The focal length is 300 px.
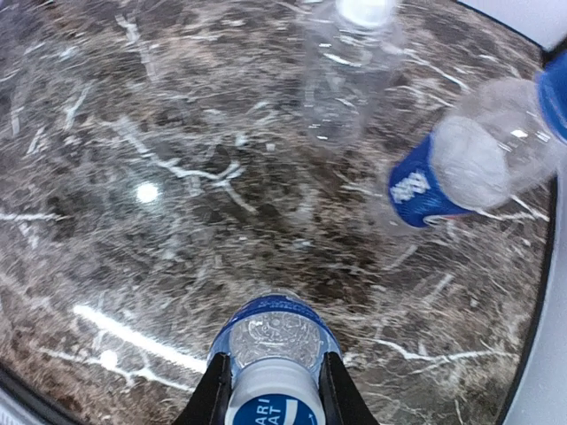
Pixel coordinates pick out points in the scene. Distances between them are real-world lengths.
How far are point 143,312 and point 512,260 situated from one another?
0.413 m

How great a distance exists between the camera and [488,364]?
0.258 meters

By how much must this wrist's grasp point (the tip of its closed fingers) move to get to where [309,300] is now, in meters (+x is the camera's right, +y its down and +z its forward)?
(0.032, 0.031, 0.184)

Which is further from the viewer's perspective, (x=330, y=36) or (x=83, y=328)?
(x=83, y=328)

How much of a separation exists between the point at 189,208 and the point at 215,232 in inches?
1.45

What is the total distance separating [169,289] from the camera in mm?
284

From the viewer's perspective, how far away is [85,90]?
32.2 centimetres

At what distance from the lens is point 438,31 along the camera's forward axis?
1.042 feet

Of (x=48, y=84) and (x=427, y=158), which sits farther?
(x=48, y=84)

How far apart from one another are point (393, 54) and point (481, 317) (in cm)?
28.2

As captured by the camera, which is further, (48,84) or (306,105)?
(48,84)

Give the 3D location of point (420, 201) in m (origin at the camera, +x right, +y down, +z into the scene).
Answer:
(0.092, -0.007, 0.178)

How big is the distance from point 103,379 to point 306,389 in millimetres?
311

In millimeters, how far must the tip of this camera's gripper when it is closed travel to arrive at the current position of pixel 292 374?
11

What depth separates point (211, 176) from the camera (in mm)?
299

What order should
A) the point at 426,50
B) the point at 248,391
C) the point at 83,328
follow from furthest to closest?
the point at 426,50 → the point at 83,328 → the point at 248,391

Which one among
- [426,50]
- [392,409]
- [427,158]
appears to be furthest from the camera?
[426,50]

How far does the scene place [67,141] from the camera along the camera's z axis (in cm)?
31.3

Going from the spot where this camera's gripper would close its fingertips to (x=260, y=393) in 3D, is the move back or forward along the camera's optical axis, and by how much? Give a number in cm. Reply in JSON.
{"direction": "back", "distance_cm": 1.7}

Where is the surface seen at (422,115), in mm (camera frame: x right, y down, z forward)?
(164, -109, 301)

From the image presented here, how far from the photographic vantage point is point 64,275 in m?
0.289

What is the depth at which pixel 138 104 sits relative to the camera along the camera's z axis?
31.4cm

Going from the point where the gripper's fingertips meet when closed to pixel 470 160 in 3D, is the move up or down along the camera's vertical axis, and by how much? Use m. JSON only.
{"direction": "up", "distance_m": 0.076}

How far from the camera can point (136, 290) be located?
284mm

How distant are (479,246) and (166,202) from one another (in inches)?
13.32

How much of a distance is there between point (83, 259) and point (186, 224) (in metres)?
0.133

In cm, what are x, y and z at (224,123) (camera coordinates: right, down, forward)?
(-5.3, -9.4, 30.6)
